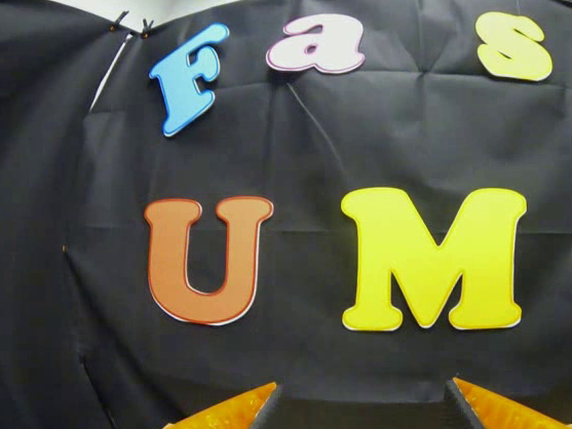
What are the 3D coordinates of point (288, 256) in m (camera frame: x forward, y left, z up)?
(0.578, -0.003, -0.083)

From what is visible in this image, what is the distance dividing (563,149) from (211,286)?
753mm

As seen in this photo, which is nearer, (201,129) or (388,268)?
(388,268)

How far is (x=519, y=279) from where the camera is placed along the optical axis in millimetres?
442

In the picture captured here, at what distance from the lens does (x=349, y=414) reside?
491 mm

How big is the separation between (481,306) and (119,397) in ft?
2.914

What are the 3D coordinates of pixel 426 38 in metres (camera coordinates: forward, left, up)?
(0.586, -0.277, 0.464)

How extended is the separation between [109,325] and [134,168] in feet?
1.330

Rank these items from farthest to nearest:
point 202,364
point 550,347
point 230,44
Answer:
point 230,44, point 202,364, point 550,347

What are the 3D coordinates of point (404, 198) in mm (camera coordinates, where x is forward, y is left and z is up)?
(532, -200, 33)

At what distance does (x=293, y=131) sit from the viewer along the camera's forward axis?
0.609 metres

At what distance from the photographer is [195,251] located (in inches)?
24.21

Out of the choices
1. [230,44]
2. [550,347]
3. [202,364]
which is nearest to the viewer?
[550,347]

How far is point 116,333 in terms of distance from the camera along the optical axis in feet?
2.112

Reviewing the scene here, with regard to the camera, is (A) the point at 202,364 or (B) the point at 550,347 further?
(A) the point at 202,364

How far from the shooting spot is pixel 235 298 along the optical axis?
585 mm

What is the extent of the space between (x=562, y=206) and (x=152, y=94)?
0.938 m

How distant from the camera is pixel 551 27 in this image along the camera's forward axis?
0.481 m

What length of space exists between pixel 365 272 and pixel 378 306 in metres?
0.070

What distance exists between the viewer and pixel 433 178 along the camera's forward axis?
52.2 cm

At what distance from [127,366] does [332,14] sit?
3.436 ft

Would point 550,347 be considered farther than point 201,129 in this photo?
No

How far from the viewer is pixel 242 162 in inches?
24.47
